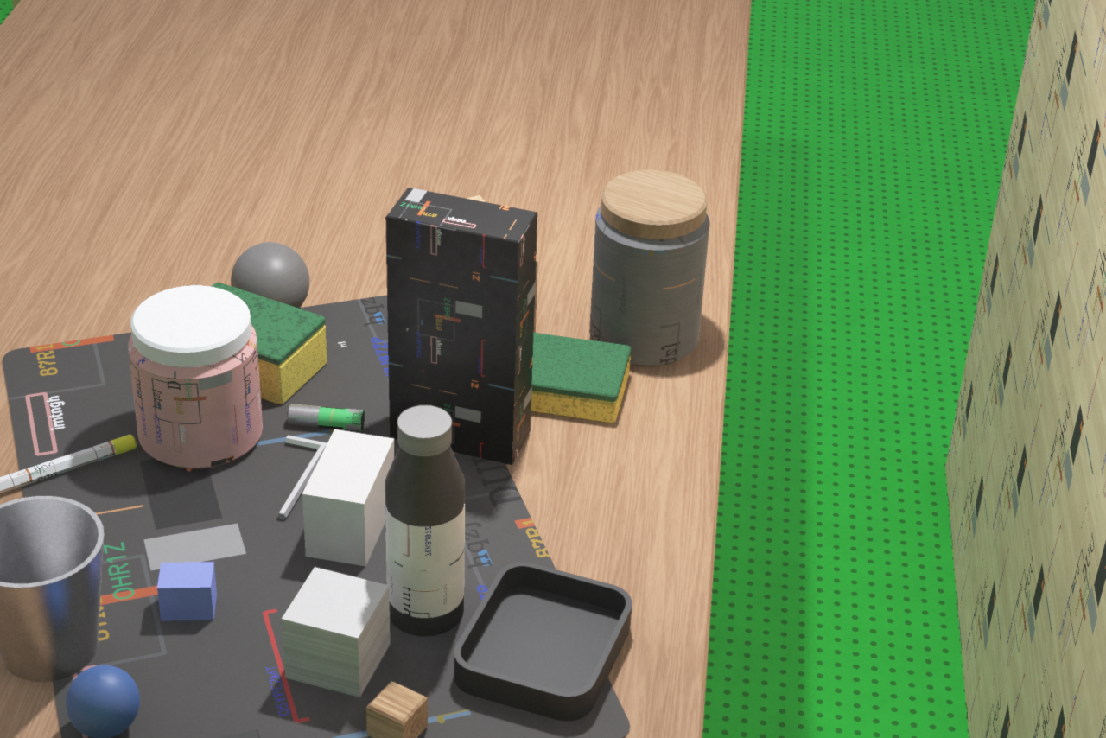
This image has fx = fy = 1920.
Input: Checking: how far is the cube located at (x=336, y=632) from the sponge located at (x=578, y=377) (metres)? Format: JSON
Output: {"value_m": 0.31}
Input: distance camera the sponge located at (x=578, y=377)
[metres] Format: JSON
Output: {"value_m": 1.31}
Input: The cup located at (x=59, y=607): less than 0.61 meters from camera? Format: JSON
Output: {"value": false}
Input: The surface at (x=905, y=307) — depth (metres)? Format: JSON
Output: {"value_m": 2.67}
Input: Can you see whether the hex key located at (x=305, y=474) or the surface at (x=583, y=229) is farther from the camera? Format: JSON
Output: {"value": "surface at (x=583, y=229)"}
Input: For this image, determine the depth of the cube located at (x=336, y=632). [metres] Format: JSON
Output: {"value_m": 1.07}
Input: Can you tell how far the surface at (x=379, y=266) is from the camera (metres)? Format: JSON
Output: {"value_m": 1.47}
